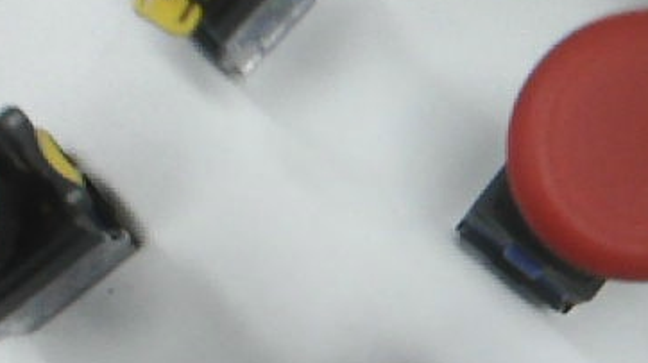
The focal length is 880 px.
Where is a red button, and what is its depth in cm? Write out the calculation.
Position in the image: (645, 133)
Edge pixels: (644, 11), (644, 278)
Size in pixels = 278 - 11 = 267 px
Actual size ~ 3.8 cm
Depth = focal length * actual size / size in pixels = 880 * 3.8 / 267 = 12.5 cm
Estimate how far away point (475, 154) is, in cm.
20.1
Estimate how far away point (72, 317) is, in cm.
20.3
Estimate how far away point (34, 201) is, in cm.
16.4
